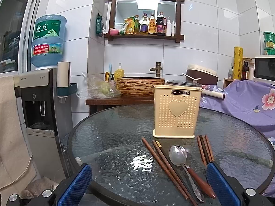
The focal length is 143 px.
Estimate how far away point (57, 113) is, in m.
0.839
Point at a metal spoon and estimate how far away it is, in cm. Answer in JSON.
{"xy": [179, 156], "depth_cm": 31.2}
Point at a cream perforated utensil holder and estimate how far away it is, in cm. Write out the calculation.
Pixel: (176, 111)
Endpoints: (154, 111), (198, 111)
Size in pixels = 198 - 154 = 44 px
Physical size ≈ 13.3 cm
Distance = focal length × physical size / size in pixels = 143 × 13.3 / 44 = 43.2 cm
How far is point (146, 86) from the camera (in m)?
0.990
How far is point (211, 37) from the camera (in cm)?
122.2
